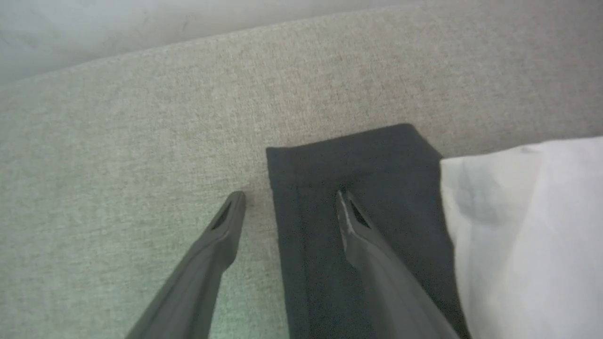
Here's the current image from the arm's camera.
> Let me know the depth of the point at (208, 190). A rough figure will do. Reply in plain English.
The camera is separated from the point at (208, 190) by 104 millimeters.
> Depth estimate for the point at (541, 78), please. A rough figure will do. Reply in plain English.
The distance between the camera and the point at (541, 78) comes out to 118 millimeters.
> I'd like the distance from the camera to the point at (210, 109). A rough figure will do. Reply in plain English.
The z-distance from the camera to the point at (210, 109) is 114 millimeters.
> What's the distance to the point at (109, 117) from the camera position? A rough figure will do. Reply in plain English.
Looking through the camera, the point at (109, 117) is about 114 millimeters away.
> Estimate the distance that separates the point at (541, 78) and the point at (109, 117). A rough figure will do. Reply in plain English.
Measured point to point, the point at (541, 78) and the point at (109, 117) are 226 millimeters apart.
